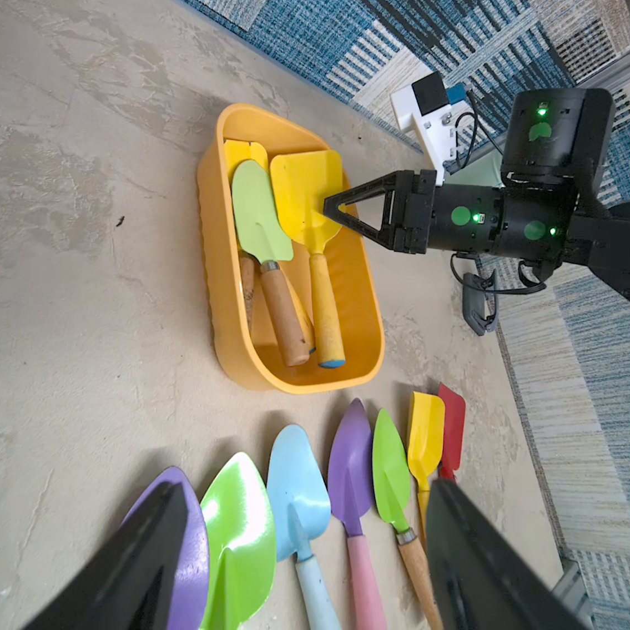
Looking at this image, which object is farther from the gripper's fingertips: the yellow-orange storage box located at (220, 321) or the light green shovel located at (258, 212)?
the light green shovel
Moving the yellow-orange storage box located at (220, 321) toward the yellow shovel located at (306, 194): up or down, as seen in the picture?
up
